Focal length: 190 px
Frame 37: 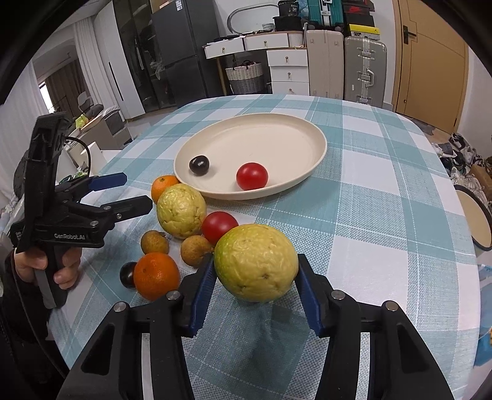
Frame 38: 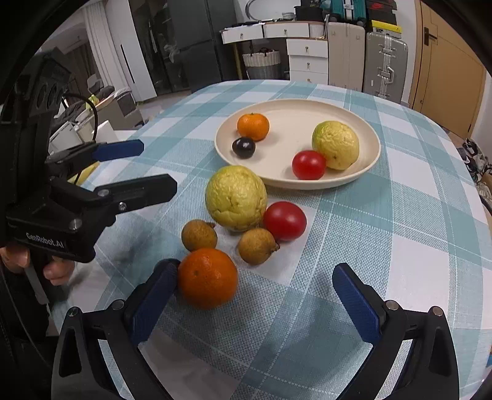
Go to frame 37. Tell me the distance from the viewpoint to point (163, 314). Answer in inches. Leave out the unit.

2.4

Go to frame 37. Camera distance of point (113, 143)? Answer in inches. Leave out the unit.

41.1

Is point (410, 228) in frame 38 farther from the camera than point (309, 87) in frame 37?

No

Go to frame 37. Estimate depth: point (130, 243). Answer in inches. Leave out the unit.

7.6

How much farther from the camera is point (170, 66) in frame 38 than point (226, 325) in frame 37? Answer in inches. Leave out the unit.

67.5

